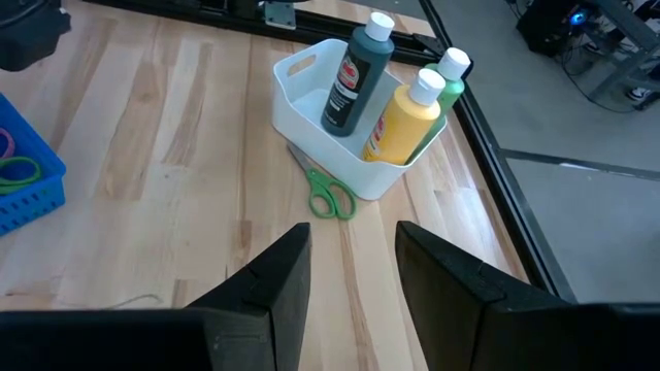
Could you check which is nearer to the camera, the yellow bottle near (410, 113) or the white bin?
the yellow bottle

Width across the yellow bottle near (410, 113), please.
0.047 m

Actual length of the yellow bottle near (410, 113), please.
0.101 m

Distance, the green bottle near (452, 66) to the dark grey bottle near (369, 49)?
0.087 m

